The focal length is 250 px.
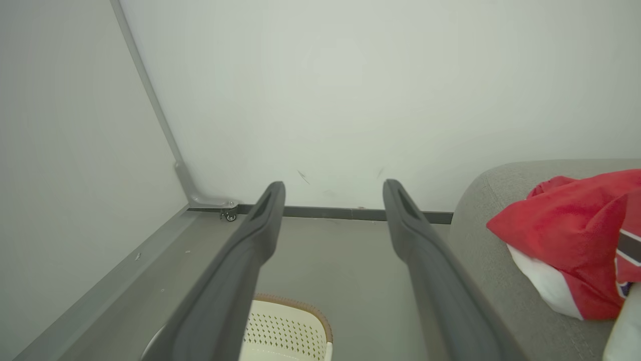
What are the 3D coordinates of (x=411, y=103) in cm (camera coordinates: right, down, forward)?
(24.4, -26.0, 66.1)

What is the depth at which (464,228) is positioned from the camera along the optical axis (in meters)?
0.45

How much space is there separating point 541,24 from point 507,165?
342 millimetres

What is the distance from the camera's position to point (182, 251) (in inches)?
34.89

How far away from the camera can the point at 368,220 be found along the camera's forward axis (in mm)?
908

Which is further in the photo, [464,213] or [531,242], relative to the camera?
[464,213]

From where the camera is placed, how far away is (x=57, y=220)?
1.944 feet

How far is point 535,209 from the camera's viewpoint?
26.1 centimetres

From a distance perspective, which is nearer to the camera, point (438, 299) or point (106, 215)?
point (438, 299)

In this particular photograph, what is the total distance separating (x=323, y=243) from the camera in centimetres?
84.1

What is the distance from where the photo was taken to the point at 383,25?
0.58m

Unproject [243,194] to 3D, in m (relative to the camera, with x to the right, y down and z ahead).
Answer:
(-0.313, -0.021, 1.001)

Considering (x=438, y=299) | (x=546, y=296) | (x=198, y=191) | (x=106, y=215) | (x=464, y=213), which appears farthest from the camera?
(x=198, y=191)

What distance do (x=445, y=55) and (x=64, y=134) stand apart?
975 millimetres

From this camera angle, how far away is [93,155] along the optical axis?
67.4 centimetres

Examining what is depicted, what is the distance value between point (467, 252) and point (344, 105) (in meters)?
0.50

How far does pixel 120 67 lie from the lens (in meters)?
0.75

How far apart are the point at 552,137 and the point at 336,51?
1.960 ft

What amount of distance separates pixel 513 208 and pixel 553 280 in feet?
0.30

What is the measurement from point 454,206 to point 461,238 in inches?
14.99

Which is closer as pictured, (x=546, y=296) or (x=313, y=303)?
(x=546, y=296)

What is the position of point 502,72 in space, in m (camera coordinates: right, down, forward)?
(0.428, -0.301, 0.567)

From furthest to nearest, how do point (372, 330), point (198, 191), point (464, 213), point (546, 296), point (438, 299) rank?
point (198, 191)
point (372, 330)
point (464, 213)
point (546, 296)
point (438, 299)
